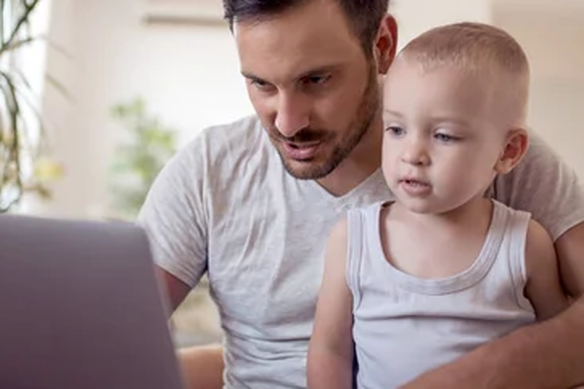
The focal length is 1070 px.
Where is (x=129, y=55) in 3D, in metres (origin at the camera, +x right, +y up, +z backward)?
(-1.14, 0.98, -7.56)

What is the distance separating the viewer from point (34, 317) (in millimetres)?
1042

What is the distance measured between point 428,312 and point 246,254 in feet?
1.31

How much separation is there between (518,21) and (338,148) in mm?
6677

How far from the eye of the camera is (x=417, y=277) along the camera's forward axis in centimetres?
137

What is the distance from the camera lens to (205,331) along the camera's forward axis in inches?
261

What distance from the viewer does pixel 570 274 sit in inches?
56.3

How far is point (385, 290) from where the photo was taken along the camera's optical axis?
137 centimetres

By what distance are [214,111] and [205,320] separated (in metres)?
1.45

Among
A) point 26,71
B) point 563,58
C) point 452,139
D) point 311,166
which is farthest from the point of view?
point 563,58

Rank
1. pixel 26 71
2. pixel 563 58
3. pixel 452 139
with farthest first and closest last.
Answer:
1. pixel 563 58
2. pixel 26 71
3. pixel 452 139

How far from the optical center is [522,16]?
7.94 meters

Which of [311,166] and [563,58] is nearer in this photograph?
[311,166]

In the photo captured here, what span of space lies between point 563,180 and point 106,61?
20.8 ft

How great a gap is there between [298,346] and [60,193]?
233 inches

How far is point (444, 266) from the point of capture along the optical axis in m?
1.37

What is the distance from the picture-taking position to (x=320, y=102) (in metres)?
1.57

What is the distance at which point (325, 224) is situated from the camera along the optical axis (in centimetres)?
163

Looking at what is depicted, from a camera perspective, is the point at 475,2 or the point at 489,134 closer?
the point at 489,134

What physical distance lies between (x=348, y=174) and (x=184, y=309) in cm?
528

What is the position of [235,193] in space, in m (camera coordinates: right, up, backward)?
(-0.09, 0.00, -1.69)

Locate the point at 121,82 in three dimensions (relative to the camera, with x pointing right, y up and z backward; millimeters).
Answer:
(-1199, 786, -7551)

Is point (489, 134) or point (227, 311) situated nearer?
point (489, 134)
